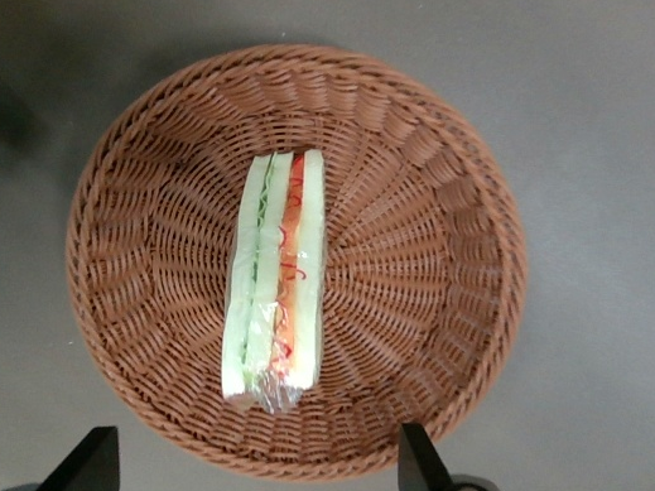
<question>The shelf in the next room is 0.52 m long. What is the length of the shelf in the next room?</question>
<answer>0.52 m</answer>
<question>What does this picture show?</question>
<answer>Seen from above, a plastic-wrapped sandwich with green and orange-red fillings lies in a round brown wicker basket on a grey surface, with two dark gripper fingers at the bottom edge.</answer>
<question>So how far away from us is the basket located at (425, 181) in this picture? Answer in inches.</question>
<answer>Approximately 13.0 inches</answer>
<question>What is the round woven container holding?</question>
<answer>A sandwich in clear wrapping is lying in the basket.</answer>
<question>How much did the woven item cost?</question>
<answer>The photo can't tell us its price.</answer>
